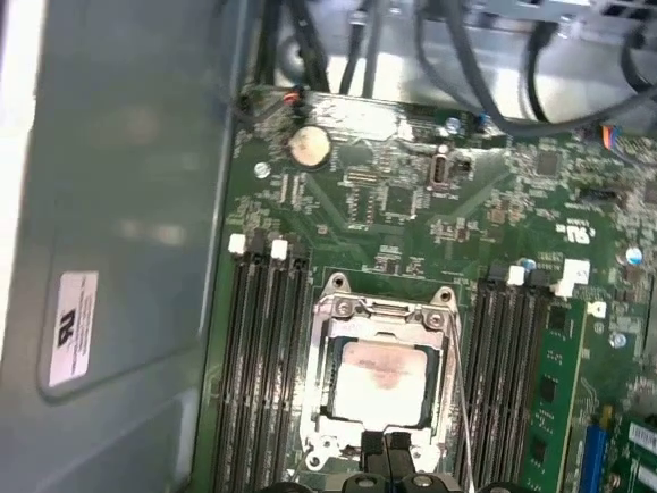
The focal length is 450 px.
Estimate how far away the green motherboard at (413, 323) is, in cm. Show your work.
True size ≈ 22.6 cm
Opposite edges: (214, 300), (646, 352)
Apparent size = √((646 − 214)² + (352 − 300)²) = 435 px
Distance = focal length × true size ÷ apparent size = 450 × 22.6 ÷ 435 = 23.4 cm
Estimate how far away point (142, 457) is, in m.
0.182
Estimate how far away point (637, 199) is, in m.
0.233
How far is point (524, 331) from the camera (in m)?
0.229
